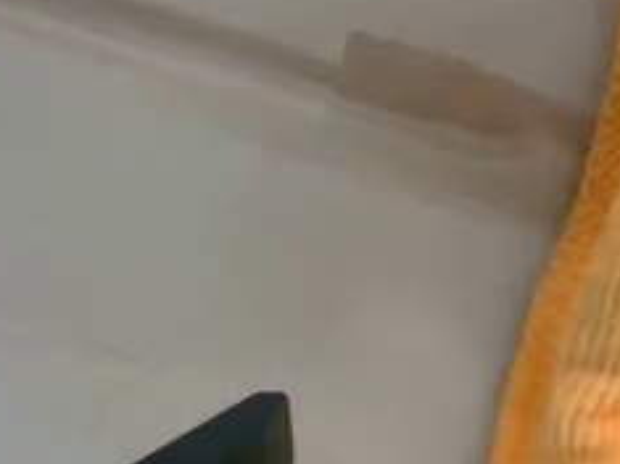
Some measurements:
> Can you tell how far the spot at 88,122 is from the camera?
6.3 inches.
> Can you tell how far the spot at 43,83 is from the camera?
6.3 inches.
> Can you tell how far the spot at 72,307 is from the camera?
6.7 inches.
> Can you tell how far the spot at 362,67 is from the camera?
5.7 inches.
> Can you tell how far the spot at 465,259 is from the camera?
5.9 inches.
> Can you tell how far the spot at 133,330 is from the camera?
6.6 inches.
